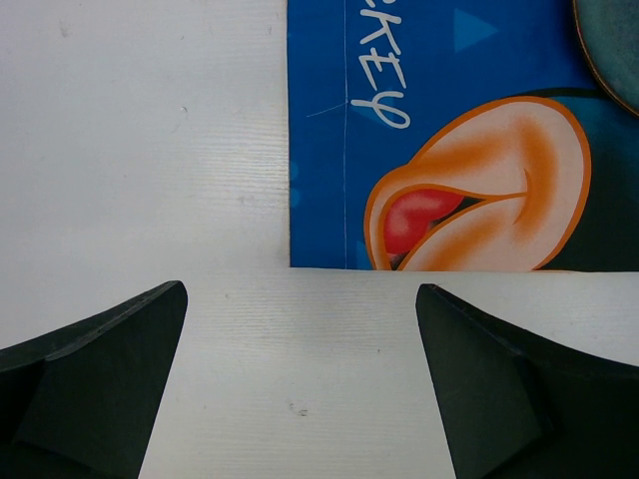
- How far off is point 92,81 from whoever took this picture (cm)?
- around 30.5 cm
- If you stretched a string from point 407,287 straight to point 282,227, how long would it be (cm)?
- around 11.3 cm
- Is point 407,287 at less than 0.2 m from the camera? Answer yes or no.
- no
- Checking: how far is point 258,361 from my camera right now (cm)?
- around 33.0 cm
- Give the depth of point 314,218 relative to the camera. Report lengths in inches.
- around 12.3 in
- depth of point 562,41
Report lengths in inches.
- around 11.3 in
